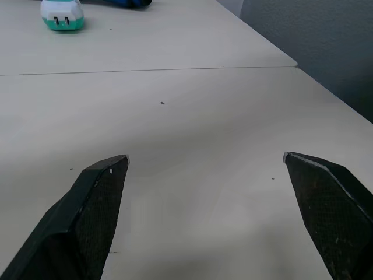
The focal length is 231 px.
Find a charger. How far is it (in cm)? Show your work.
Position in the image: (62, 14)
Edges: (41, 15), (83, 15)
Apparent span = 83 − 41 = 42 px
Real span ≈ 5.4 cm
Distance from the camera = focal length × real span / apparent span = 231 × 5.4 / 42 = 29.7 cm
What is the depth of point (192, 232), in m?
0.126
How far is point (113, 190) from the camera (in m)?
0.082
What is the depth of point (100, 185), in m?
0.073
